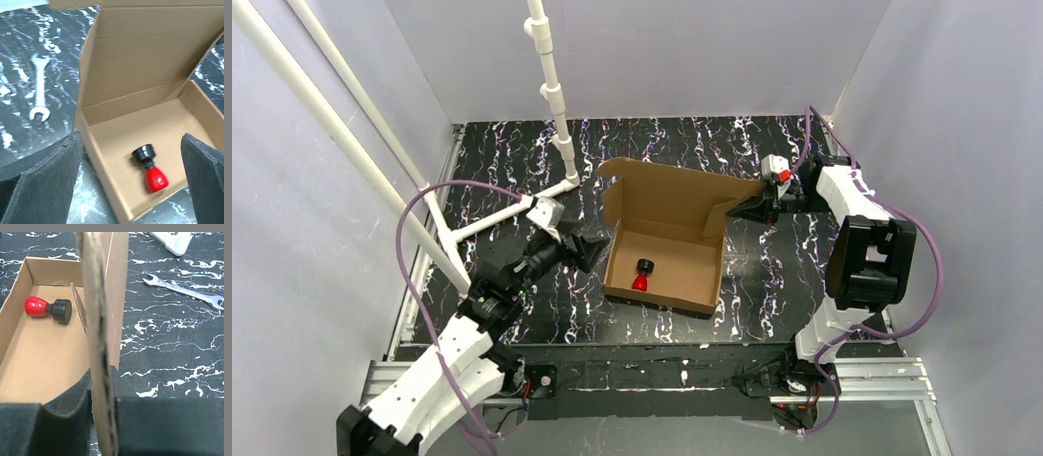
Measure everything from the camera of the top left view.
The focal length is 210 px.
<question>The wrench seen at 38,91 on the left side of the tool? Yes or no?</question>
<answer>yes</answer>
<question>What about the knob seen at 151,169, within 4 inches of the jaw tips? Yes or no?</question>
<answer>no</answer>
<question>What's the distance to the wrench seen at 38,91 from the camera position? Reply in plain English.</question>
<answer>About 16.4 inches from the camera.</answer>
